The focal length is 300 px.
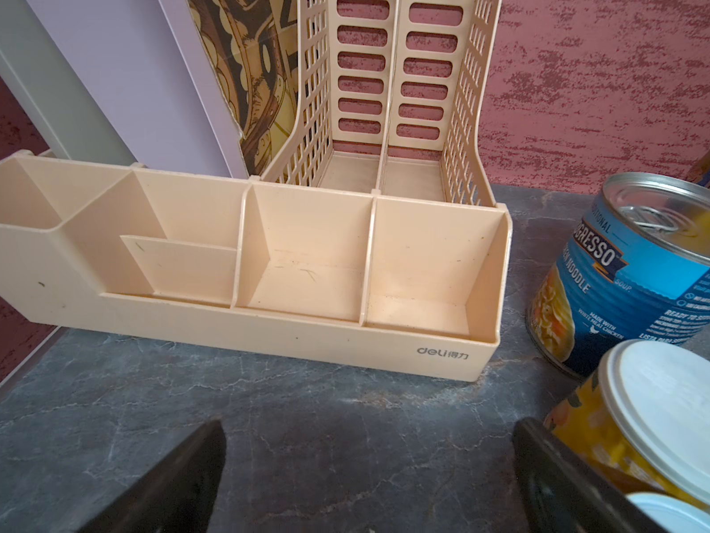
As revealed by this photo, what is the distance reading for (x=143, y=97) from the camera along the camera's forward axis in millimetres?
184

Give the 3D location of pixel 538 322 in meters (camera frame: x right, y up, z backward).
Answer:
(0.140, -0.040, -0.223)

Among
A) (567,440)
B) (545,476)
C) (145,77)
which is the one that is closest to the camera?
(545,476)

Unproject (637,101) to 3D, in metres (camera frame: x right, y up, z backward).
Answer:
(0.340, 0.186, -0.342)

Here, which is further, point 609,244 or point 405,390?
point 405,390

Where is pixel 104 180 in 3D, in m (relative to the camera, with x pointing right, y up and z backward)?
(-0.163, 0.053, -0.202)

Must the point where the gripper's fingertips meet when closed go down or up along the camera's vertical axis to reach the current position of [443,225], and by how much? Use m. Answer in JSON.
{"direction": "up", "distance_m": 0.075}

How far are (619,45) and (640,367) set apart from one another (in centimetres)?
36.3

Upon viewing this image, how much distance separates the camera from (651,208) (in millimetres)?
164

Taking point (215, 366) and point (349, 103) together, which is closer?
point (215, 366)

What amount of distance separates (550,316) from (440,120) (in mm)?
277

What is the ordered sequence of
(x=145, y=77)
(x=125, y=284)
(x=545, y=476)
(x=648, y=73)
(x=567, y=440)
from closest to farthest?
(x=545, y=476) < (x=567, y=440) < (x=145, y=77) < (x=125, y=284) < (x=648, y=73)

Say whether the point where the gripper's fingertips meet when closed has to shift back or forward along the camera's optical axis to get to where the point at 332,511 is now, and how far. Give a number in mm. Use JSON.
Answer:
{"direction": "forward", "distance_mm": 62}

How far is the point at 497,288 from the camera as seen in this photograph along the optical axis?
179 mm

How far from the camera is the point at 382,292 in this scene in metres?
0.243

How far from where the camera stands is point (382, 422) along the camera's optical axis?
18.8 cm

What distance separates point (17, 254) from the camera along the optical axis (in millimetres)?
176

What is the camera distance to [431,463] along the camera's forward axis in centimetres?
17.2

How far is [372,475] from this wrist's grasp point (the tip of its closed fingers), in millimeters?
94

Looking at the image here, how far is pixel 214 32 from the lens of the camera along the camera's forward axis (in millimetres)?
190

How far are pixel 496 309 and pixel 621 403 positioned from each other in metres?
0.069

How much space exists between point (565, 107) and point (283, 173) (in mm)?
358

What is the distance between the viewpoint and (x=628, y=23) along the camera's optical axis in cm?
30.1

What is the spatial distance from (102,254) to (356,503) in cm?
20.0

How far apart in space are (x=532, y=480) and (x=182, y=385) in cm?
20.4

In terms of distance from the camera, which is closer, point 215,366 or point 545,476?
point 545,476

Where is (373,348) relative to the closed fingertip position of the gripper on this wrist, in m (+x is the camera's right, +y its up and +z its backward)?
(0.007, 0.002, -0.094)
